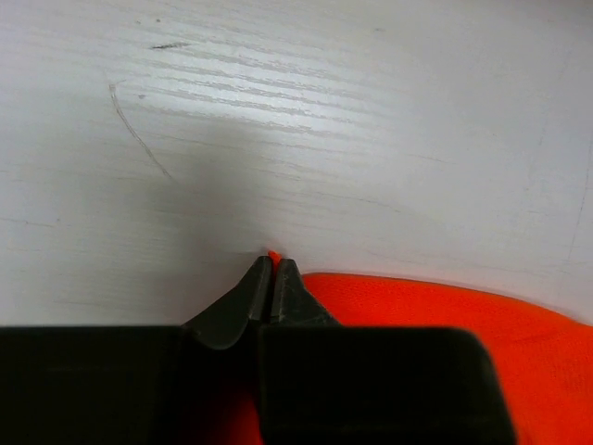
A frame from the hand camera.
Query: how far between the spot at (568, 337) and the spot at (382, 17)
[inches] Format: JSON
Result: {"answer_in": 7.0}
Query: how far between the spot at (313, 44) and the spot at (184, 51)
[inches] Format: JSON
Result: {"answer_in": 1.8}
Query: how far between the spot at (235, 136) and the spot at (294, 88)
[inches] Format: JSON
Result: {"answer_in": 1.1}
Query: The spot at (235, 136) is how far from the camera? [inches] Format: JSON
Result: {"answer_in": 5.4}
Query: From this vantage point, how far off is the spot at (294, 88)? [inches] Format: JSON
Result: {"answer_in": 5.4}
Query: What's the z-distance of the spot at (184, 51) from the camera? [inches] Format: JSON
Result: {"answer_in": 5.0}
